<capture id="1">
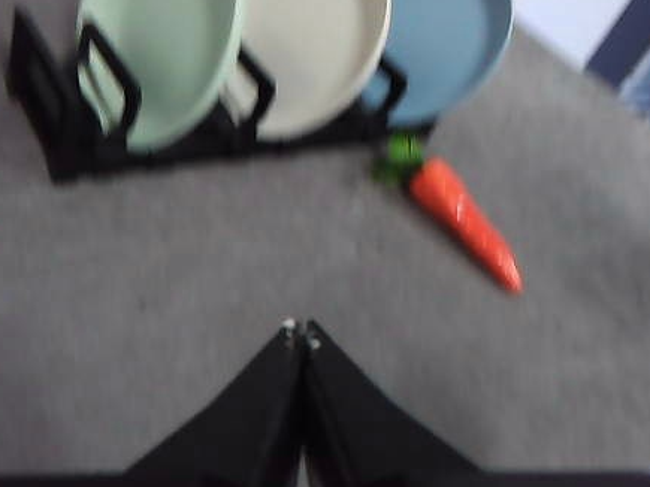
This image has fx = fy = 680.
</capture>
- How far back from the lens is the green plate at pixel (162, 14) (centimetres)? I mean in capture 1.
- 53cm
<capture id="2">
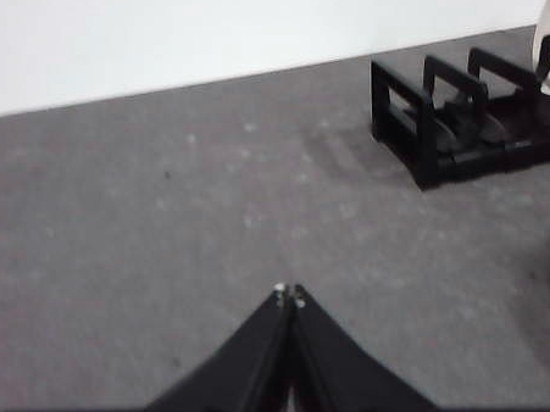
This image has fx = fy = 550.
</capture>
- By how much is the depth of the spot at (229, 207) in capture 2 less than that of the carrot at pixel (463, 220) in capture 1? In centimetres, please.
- 14cm
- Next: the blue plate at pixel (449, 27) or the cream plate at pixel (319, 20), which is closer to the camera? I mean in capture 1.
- the cream plate
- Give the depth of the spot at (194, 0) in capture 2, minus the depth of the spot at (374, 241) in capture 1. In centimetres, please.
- 15cm
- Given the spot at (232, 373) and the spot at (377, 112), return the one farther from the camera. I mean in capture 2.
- the spot at (377, 112)
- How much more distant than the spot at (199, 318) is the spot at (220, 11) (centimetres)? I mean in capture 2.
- 39cm
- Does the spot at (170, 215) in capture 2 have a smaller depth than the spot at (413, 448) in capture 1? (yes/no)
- no
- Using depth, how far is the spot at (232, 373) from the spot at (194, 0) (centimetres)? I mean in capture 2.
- 71cm
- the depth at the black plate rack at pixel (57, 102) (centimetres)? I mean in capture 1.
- 50cm
